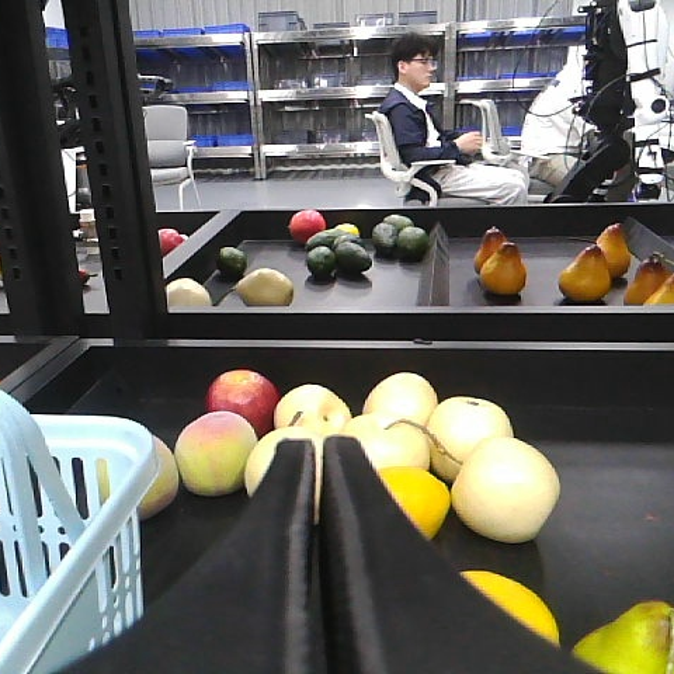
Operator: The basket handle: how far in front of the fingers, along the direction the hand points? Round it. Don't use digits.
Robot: Fifteen centimetres.
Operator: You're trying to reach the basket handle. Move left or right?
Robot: Left.
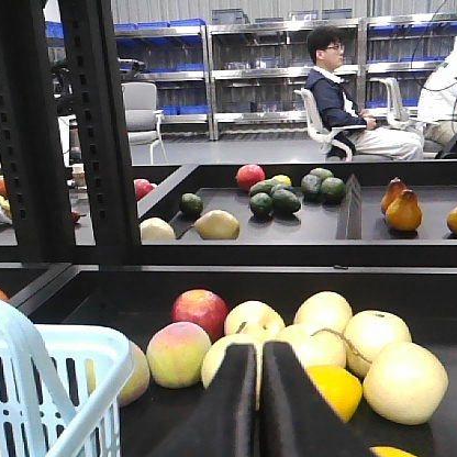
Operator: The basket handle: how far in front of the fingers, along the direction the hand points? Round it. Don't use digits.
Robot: Fifteen centimetres.
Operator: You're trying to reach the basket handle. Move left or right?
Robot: Left.
